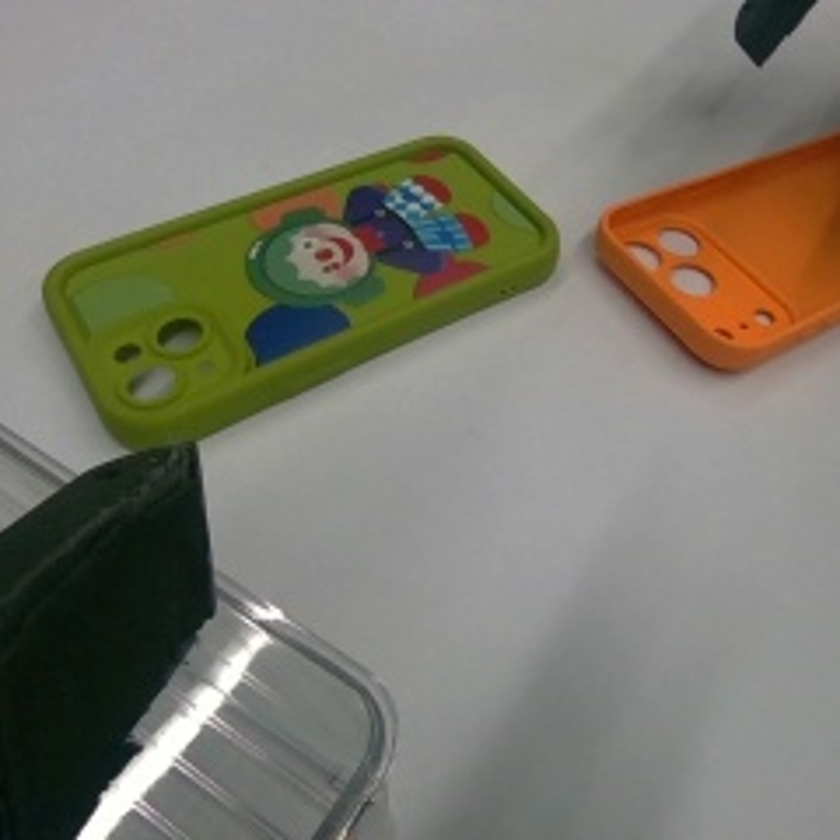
**Tell me which way the green clown phone case at (239, 302) should move sideways to be centred in the frame.**
right

**which way does the orange phone case at (775, 243) need to move to get to the green clown phone case at (239, 302)? left or right?**
left

